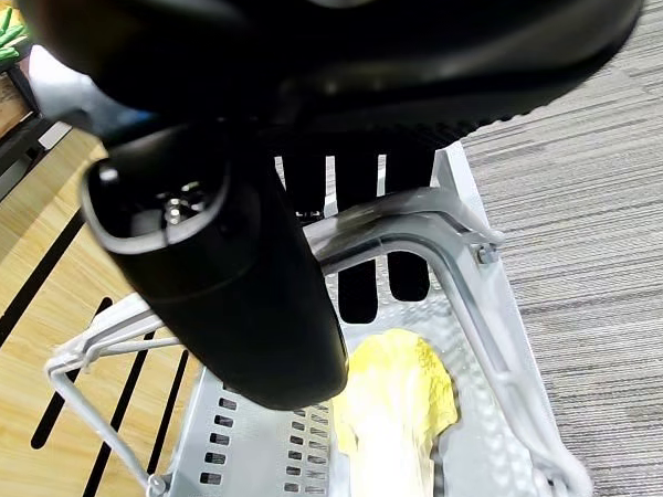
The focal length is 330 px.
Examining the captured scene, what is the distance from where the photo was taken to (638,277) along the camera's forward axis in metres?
0.585

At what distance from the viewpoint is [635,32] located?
3.615 feet

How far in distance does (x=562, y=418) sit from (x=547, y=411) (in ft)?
1.621

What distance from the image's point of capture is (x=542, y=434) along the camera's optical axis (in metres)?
0.118

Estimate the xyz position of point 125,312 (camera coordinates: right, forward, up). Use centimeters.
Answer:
(-8.9, 14.2, -2.7)

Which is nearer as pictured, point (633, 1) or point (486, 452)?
point (633, 1)

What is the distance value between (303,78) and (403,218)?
0.056m

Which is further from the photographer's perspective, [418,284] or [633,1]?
[418,284]

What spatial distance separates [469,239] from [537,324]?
601 mm

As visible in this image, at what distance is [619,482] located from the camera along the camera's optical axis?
16.61 inches

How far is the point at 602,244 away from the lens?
0.650m

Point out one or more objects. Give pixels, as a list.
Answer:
- pale yellow cabbage (391, 405)

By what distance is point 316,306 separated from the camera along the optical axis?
6.9 centimetres

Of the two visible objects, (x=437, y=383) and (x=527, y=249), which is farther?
(x=527, y=249)

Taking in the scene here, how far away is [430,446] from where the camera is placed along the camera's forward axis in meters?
0.301

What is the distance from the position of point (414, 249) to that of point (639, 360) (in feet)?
2.039

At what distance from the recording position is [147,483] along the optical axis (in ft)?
0.806

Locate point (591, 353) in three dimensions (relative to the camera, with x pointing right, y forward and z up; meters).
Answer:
(0.415, 0.531, -0.169)
